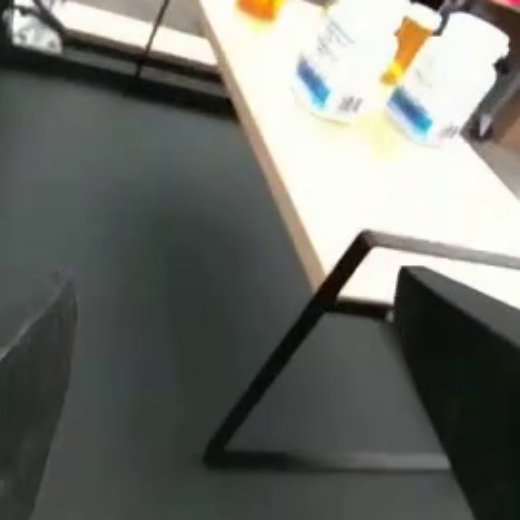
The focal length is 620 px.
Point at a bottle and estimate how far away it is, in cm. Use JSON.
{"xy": [442, 88], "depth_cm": 41.9}
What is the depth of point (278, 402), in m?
0.41
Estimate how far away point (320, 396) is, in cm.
42.3
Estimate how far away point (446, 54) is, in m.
0.42
